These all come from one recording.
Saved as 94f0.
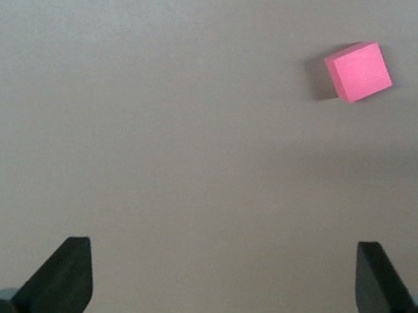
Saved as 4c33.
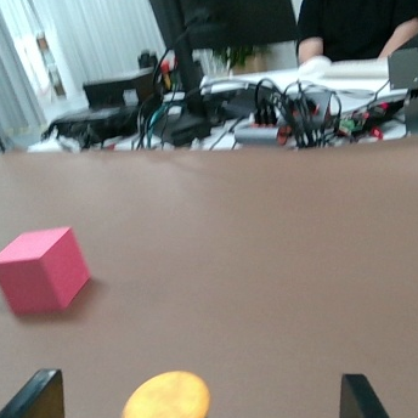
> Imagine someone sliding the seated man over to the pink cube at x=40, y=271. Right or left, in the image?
left
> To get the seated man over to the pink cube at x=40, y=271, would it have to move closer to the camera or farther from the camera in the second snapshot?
closer
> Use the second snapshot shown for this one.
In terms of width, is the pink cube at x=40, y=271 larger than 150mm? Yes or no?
no
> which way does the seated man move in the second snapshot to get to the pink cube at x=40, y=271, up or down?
down
